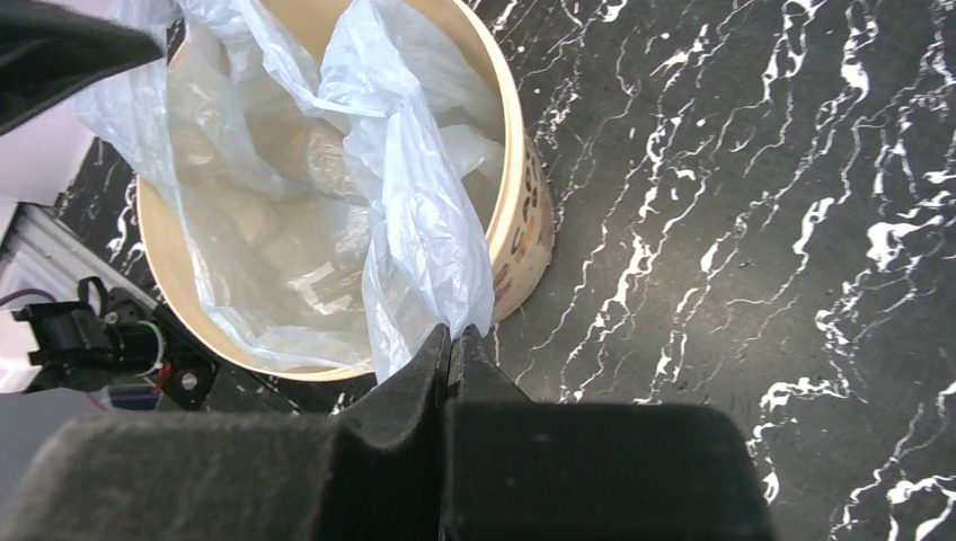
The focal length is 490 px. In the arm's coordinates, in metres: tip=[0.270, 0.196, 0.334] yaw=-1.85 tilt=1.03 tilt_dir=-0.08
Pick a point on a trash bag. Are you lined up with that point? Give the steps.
Trash bag: at (307, 158)
Where the gripper would land if it went straight down: (577, 333)
Offset right in the image: about -0.174 m
Offset up in the image: about 0.131 m
Image right, in the arm's axes = (cos(yaw), sin(yaw)) = (cos(-1.85), sin(-1.85)) = (-0.276, -0.961)
Image up, in the arm's axes = (-sin(yaw), cos(yaw)) = (0.961, -0.276)
Move = offset right * image right + offset up * image up = -0.174 * (-0.276, -0.961) + 0.131 * (0.961, -0.276) = (0.174, 0.131) m
New position = tip + move = (0.270, 0.196) + (0.174, 0.131) = (0.444, 0.327) m
Length of the move = sqrt(0.174^2 + 0.131^2) = 0.218 m
Lined up (within 0.02 m)? 0.218 >= 0.02, so no
